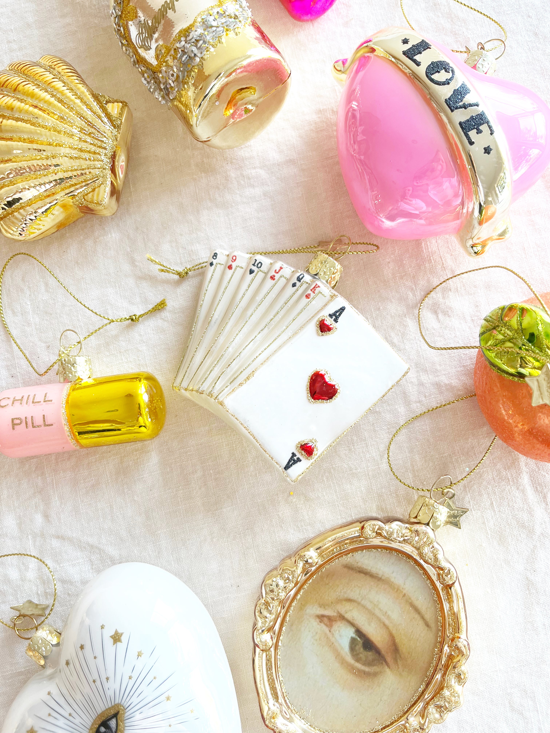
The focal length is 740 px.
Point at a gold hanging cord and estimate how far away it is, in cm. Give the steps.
Pixel: (310, 249)
Edges: (158, 269), (376, 245)
Apparent size = sqrt((376 - 158)^2 + (269 - 245)^2) = 219 px
Real size ≈ 8.5 cm
Depth = focal length * real size / apparent size = 740 * 8.5 / 219 = 28.7 cm
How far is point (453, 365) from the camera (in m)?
0.288
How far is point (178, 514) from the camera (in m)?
0.284
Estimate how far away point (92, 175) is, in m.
0.276
